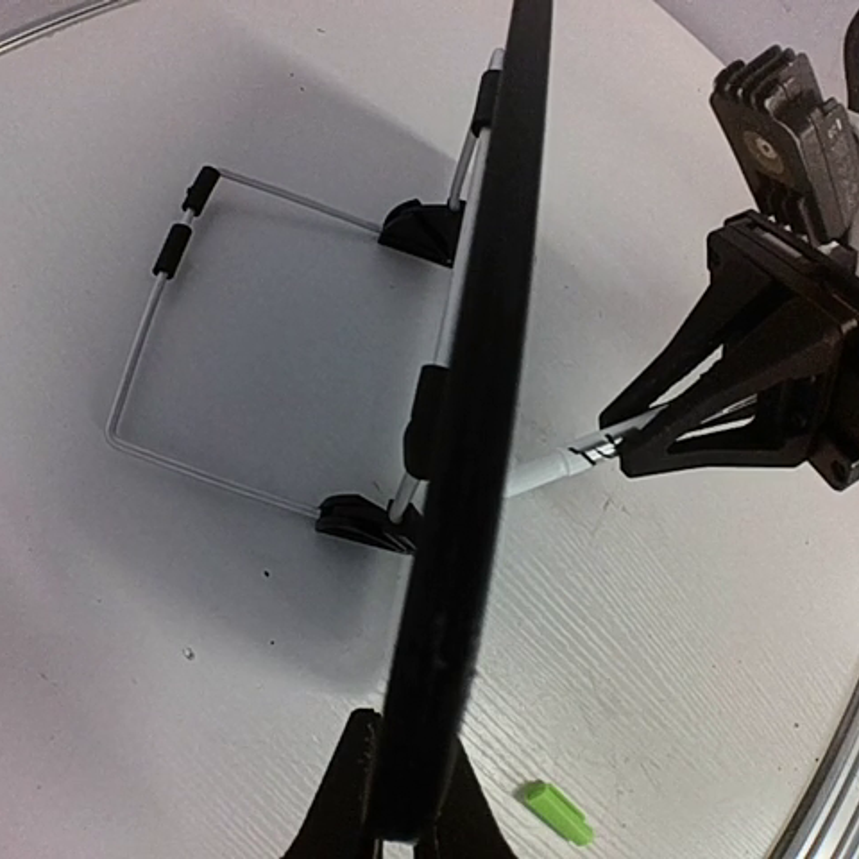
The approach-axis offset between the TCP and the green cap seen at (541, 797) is 8 centimetres.
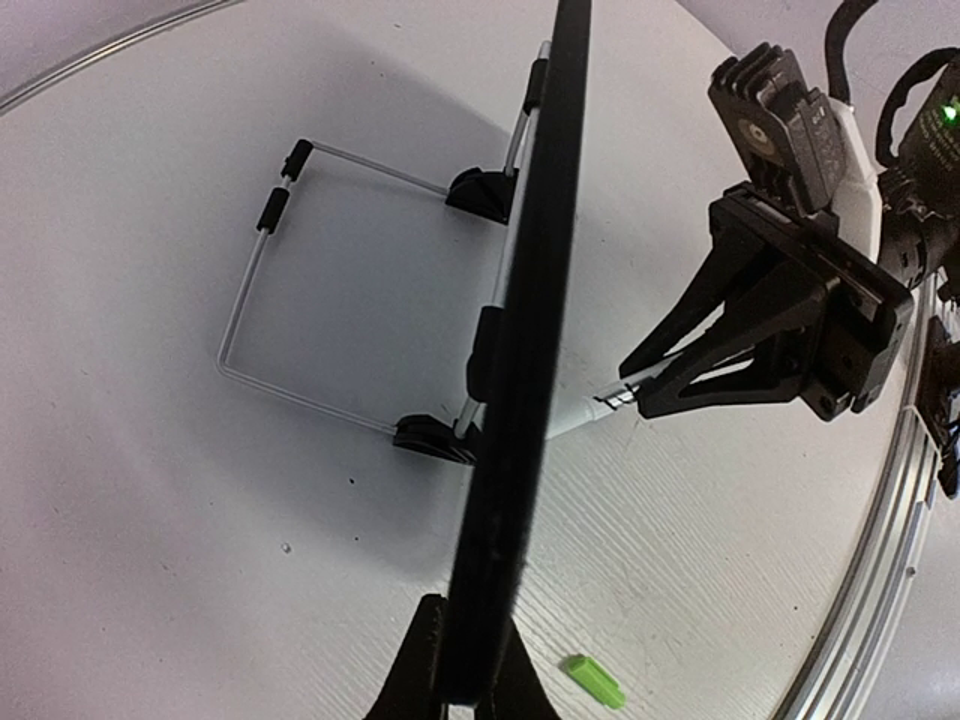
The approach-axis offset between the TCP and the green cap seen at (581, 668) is 8 centimetres.
